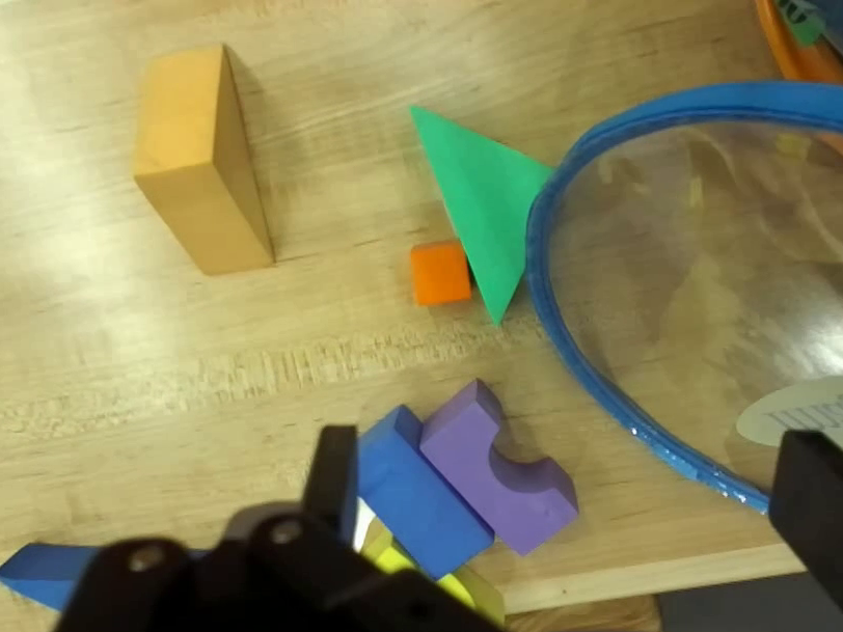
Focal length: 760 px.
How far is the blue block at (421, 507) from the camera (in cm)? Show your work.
True span: about 8.1 cm
Opposite edges: (370, 429), (459, 565)
Span in pixels = sqrt((459 - 370)^2 + (565 - 429)^2) = 163 px
Depth = focal length * true span / span in pixels = 760 * 8.1 / 163 = 37.8 cm
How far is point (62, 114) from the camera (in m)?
0.367
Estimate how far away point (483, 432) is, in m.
0.355
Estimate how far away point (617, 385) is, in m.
0.384
